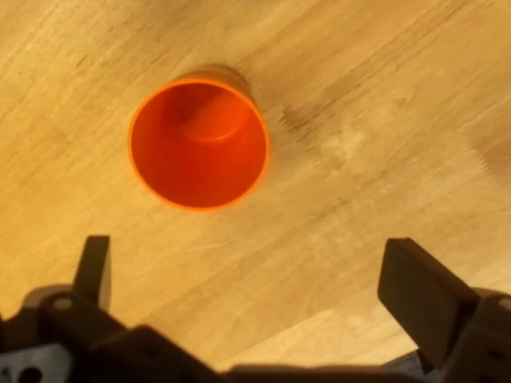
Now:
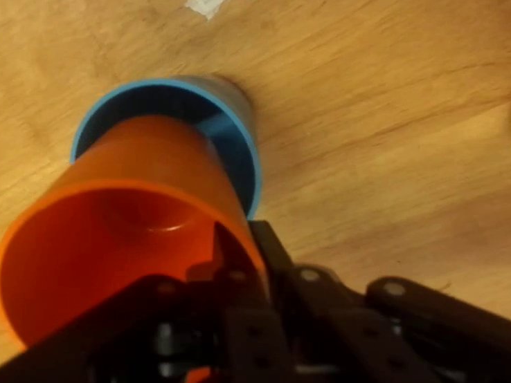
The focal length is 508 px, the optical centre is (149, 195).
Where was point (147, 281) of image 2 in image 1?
on the gripper
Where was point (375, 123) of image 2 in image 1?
out of view
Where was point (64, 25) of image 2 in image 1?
out of view
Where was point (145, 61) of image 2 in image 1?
out of view
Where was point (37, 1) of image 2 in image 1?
out of view
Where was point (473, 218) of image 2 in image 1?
out of view
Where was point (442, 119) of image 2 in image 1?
out of view
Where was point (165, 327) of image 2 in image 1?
on the gripper
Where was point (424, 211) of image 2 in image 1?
out of view
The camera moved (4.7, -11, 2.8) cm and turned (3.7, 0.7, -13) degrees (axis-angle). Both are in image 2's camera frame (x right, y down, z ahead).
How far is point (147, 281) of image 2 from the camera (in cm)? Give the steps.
In image 1: it moves with the camera, so can't triangulate
Depth ≈ 12.2 cm
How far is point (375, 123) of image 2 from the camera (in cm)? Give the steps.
In image 1: out of view, so can't triangulate
Depth ≈ 25.0 cm
